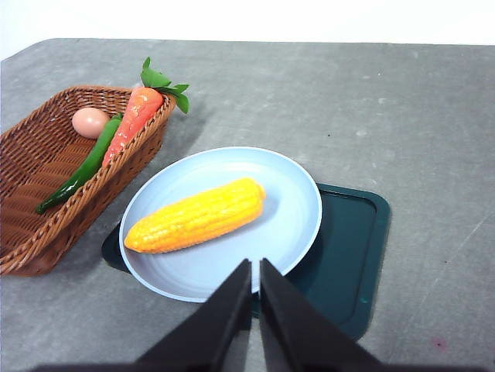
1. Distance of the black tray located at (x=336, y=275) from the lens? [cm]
about 30.7 centimeters
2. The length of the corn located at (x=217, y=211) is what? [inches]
about 5.3 inches
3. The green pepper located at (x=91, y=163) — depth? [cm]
about 43.0 centimeters
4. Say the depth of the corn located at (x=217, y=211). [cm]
about 31.8 centimeters
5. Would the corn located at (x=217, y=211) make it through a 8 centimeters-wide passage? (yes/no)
yes
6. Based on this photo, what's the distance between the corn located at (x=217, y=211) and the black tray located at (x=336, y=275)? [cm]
about 11.9 centimeters
